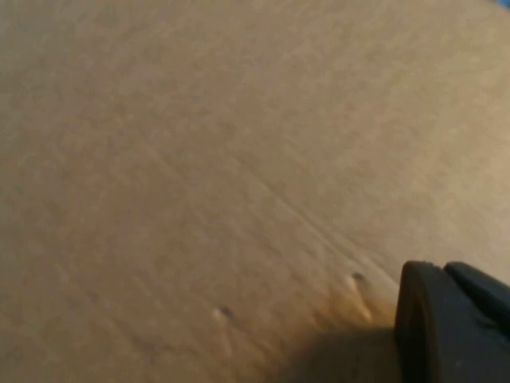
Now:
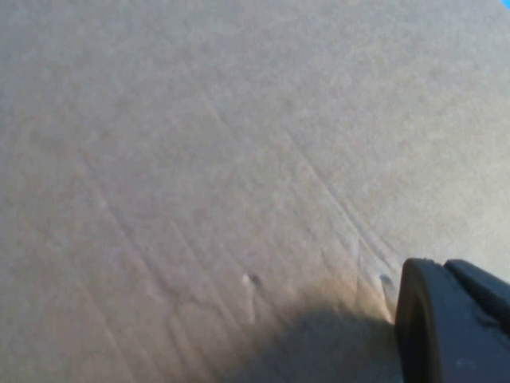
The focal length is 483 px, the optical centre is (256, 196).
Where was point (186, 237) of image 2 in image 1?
[150, 288]
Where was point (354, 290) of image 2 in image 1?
[327, 295]
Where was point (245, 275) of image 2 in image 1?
[215, 310]
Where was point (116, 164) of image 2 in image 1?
[70, 235]
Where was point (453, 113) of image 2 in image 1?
[398, 90]
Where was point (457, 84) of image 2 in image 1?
[396, 59]
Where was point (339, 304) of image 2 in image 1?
[315, 314]
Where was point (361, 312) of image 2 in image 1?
[339, 316]
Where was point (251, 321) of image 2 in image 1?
[229, 353]
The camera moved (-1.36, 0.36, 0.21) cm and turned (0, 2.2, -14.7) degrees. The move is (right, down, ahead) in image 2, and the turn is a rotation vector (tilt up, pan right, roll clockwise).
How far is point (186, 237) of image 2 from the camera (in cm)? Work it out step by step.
In image 1: (150, 288)
Lens distortion: small
With the camera's turn undone = (150, 288) rotated by (0, -2.2, 14.7) degrees = (110, 256)
Shift in x = 110 - 186 = -76 px
Pixels from centre = 110 - 256 = -146 px
Depth = (focal length * move right - pixels from centre * move ahead) / shift = (483 * (-1.36) - (-146) * 0.21) / (-76) = (-656.88 - (-30.66)) / (-76) = -626.22 / (-76) = 8.2 cm
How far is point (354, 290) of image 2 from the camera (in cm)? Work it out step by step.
In image 1: (327, 295)
Lens distortion: small
With the camera's turn undone = (327, 295) rotated by (0, -2.2, 14.7) degrees = (281, 307)
Shift in x = 281 - 354 = -73 px
Pixels from centre = 281 - 256 = 25 px
Depth = (focal length * move right - pixels from centre * move ahead) / shift = (483 * (-1.36) - 25 * 0.21) / (-73) = (-656.88 - 5.25) / (-73) = -662.13 / (-73) = 9.1 cm
